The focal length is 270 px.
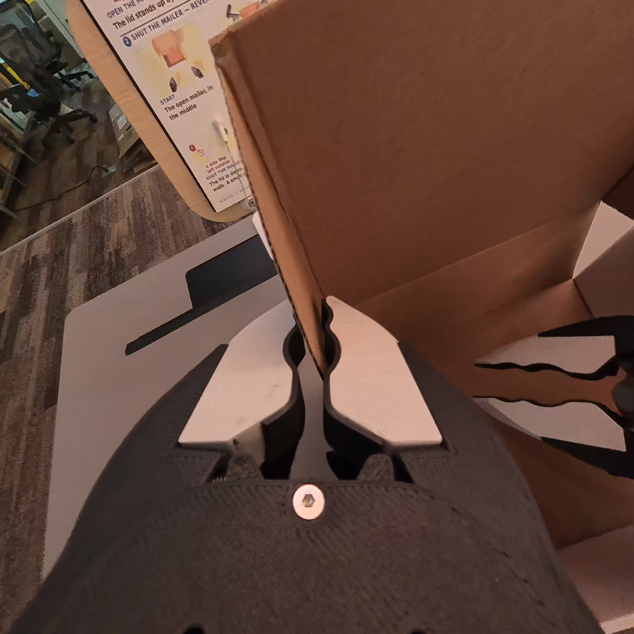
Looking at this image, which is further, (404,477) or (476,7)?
(476,7)

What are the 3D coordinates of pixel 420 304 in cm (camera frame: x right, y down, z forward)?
(11.9, -1.5, 30.5)

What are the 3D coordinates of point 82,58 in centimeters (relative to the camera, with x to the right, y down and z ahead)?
(-388.7, -428.6, 440.7)

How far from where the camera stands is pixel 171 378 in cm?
42.2

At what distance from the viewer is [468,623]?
0.037 meters

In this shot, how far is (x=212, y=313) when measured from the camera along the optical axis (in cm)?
46.2

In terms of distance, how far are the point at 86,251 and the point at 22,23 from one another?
4476mm

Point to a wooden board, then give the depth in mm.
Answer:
(122, 89), 270 mm

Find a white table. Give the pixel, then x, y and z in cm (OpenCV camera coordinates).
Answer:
(102, 378), at (-36.7, 10.5, 45.5)

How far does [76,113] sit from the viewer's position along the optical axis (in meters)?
3.187

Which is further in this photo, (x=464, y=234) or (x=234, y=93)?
(x=464, y=234)

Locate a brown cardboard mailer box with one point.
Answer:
(479, 308)

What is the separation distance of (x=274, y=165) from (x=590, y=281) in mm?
375

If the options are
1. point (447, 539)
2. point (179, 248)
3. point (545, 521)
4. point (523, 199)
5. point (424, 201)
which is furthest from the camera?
point (179, 248)

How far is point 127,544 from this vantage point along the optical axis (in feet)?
0.147

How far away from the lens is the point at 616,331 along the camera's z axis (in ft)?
0.564

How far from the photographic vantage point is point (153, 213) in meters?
1.993

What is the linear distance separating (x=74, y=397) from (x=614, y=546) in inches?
27.59

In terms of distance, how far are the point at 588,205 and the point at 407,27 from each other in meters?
0.265

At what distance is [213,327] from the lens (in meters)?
0.448
